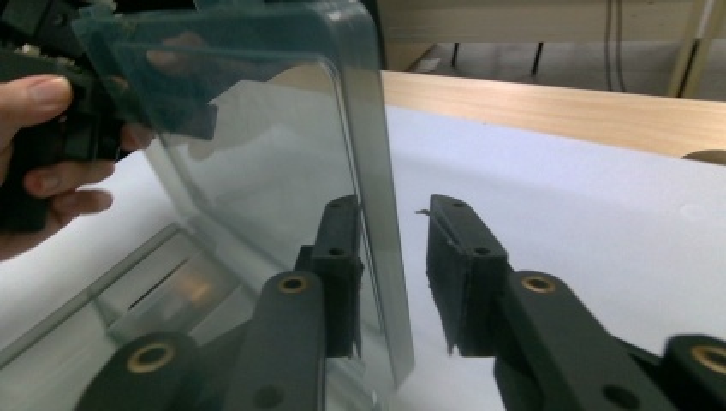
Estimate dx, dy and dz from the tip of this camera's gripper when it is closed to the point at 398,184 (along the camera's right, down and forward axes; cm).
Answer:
(1.9, -2.3, 17.4)

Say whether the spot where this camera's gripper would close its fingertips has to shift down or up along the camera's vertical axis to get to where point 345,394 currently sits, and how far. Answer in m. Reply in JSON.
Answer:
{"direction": "down", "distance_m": 0.081}

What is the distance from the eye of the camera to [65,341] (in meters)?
0.221

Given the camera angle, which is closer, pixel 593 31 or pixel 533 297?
pixel 533 297

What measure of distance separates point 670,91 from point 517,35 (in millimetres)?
521

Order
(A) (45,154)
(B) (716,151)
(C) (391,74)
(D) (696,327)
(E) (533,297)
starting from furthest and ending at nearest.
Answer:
(C) (391,74) > (B) (716,151) > (A) (45,154) > (D) (696,327) > (E) (533,297)

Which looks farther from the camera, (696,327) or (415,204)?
(415,204)

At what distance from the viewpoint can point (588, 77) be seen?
1452 mm

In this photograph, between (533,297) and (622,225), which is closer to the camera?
(533,297)

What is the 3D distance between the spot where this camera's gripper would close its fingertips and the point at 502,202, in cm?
15.5

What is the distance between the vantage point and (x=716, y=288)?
171mm

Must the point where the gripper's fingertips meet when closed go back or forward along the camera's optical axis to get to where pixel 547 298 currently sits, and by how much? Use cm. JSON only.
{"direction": "back", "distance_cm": 4.6}

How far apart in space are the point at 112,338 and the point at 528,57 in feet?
6.280

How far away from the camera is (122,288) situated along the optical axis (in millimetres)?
232

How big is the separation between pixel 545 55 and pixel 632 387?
193.4cm

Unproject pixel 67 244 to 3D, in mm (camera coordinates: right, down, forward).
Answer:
(-286, 38, 358)

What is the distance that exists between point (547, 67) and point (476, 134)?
1569 mm

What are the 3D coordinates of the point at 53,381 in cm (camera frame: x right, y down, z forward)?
(-15.7, 9.0, 18.9)

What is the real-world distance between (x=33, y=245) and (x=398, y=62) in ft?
5.719

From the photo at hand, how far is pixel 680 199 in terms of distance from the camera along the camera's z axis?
0.686ft

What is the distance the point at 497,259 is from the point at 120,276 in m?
0.252

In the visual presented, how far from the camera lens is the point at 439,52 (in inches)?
79.26

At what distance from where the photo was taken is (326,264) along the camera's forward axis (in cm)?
7.0

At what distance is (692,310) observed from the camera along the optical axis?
167 mm

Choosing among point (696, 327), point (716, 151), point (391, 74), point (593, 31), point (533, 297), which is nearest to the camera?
point (533, 297)

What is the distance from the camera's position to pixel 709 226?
7.59 inches

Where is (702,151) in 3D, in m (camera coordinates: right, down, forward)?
(0.236, -0.037, 0.256)
